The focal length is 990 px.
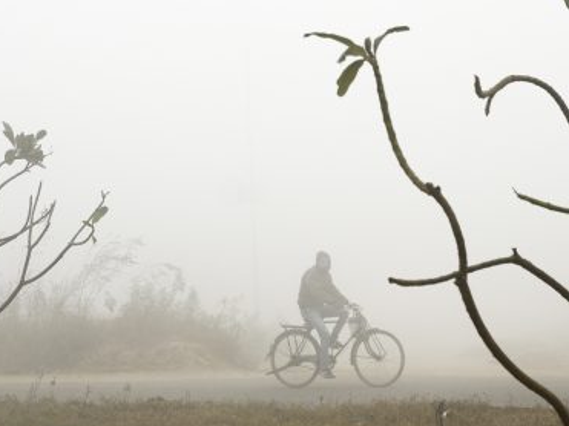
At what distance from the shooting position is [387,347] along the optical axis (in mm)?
15778

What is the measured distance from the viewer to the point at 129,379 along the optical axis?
17.2 m

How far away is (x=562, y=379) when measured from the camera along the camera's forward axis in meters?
15.1

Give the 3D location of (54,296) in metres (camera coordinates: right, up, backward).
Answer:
(-5.13, -1.87, -22.30)

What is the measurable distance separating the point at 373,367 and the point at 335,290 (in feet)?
4.61

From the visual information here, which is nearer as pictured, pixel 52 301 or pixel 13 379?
pixel 13 379

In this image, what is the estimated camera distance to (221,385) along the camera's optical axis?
51.2 feet

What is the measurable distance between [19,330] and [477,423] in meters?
13.6

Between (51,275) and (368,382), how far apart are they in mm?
30204

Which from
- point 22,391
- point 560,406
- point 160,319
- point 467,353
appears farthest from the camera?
point 467,353

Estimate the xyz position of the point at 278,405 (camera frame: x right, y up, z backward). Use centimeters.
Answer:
(-7, -220, -1126)

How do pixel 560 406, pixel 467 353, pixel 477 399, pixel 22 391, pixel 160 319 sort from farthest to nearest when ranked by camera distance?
pixel 467 353
pixel 160 319
pixel 22 391
pixel 477 399
pixel 560 406

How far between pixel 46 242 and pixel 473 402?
1688 inches

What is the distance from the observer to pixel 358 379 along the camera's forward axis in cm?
1747

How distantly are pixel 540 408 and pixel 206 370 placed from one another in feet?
37.0

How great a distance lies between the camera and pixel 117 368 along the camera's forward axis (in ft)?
63.2

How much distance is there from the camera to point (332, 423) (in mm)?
8810

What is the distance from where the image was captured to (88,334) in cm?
2023

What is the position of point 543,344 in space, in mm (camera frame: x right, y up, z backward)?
(6399, -3239, -24145)

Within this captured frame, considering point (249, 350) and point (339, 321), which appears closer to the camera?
point (339, 321)

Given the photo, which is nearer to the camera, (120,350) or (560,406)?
(560,406)

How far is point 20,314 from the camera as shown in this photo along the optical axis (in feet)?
71.0

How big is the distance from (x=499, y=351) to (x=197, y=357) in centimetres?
1728
